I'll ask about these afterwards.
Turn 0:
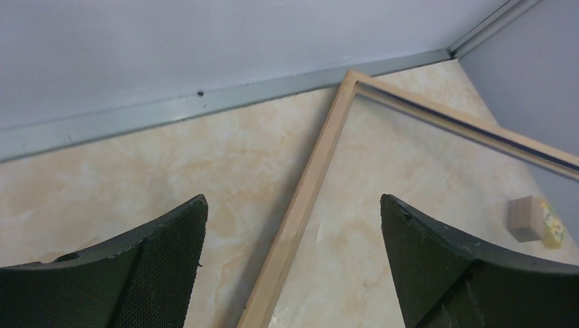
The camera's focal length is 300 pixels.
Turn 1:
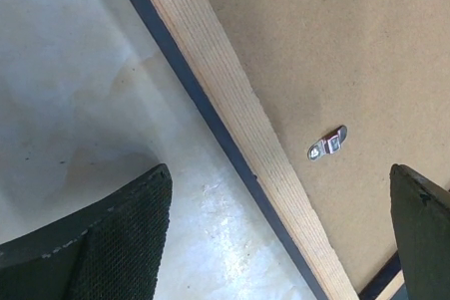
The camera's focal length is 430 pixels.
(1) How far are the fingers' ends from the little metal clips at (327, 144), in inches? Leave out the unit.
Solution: 2.0
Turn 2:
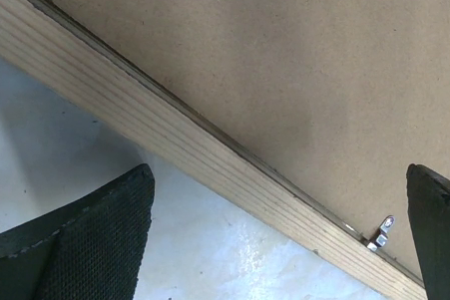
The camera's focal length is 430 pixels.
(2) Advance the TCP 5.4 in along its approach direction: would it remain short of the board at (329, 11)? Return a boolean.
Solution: False
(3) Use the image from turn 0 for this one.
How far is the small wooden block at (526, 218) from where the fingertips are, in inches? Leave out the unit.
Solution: 16.7
